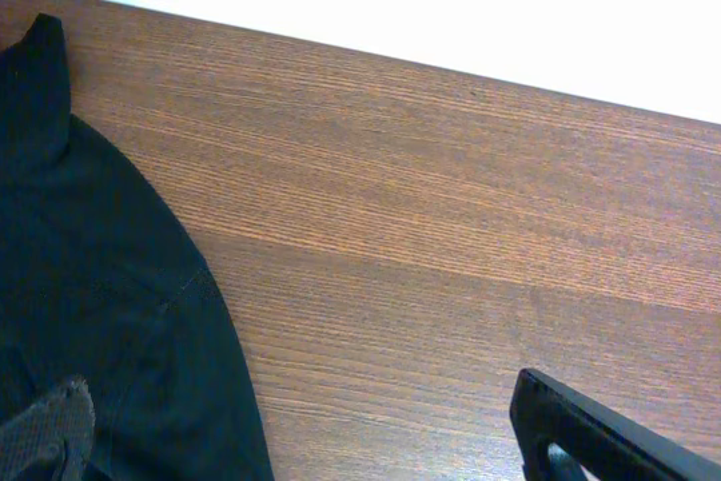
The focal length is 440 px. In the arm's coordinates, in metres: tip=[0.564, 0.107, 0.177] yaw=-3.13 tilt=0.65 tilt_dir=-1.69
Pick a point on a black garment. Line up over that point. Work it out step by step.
Black garment: at (11, 267)
Spot straight below the gripper: (274, 348)
Error right in the picture ~ -0.157 m
Error up in the picture ~ 0.046 m
Picture right, in the arm's axes = (cos(yaw), sin(yaw)) = (cos(-3.13), sin(-3.13)) = (-1.000, -0.012)
Picture up, in the arm's axes = (-sin(yaw), cos(yaw)) = (0.012, -1.000)
Move = error right * picture right + error up * picture up = -0.157 * (-1.000, -0.012) + 0.046 * (0.012, -1.000) = (0.158, -0.044) m
Goal = tip + move = (0.564, 0.107) + (0.158, -0.044) = (0.722, 0.063) m
Length of the move = sqrt(0.158**2 + (-0.044)**2) = 0.164 m
Lined up before moving (within 0.02 m)? 0.164 >= 0.02, so no
